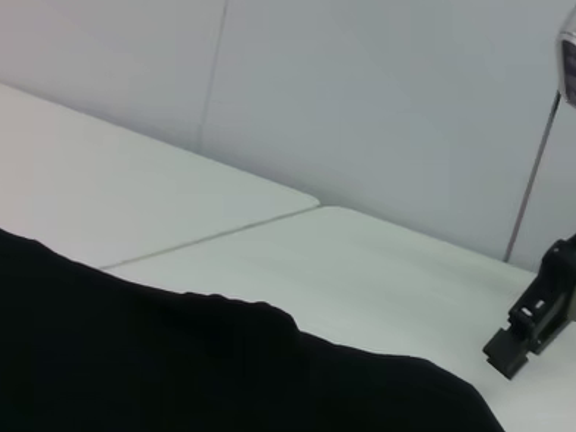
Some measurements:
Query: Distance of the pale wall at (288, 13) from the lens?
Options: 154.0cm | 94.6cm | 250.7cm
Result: 94.6cm
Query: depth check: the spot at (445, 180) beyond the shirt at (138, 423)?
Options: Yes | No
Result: Yes
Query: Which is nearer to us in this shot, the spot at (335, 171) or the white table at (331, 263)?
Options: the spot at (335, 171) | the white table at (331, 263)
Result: the white table at (331, 263)
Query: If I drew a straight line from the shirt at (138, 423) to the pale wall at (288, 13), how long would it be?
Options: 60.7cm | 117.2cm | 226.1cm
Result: 60.7cm
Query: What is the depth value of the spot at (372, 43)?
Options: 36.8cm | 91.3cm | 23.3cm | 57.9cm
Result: 91.3cm
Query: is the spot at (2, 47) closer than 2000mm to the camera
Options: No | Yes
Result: Yes
